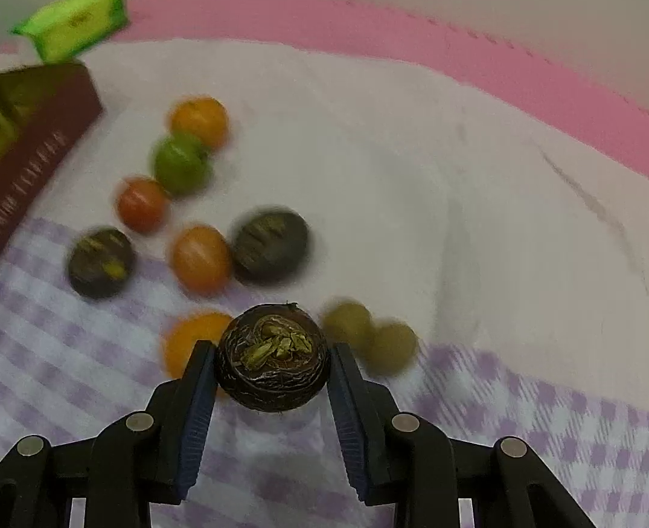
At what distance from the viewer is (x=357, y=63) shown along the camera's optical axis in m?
0.303

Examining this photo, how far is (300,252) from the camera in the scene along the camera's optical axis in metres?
0.178

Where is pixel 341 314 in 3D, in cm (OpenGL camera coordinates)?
(0.8, -2.2, -16.2)

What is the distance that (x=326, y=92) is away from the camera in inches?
10.87

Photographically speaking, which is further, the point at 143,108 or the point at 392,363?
the point at 143,108

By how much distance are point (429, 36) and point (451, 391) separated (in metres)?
0.366

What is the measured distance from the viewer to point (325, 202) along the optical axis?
0.219 m

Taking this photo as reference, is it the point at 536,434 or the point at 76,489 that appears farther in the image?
the point at 536,434

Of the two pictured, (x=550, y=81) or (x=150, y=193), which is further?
(x=550, y=81)

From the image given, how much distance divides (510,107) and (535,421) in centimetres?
26.1

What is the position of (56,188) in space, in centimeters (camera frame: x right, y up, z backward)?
(-19.1, 5.5, -21.4)

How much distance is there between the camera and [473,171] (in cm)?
24.1

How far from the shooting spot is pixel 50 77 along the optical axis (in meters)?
0.233

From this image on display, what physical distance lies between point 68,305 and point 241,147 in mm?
151

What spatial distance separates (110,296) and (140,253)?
3.2 cm

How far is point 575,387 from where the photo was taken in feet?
0.557

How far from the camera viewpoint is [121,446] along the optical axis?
63 mm

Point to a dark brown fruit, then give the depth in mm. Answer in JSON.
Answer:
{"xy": [272, 366], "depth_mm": 108}
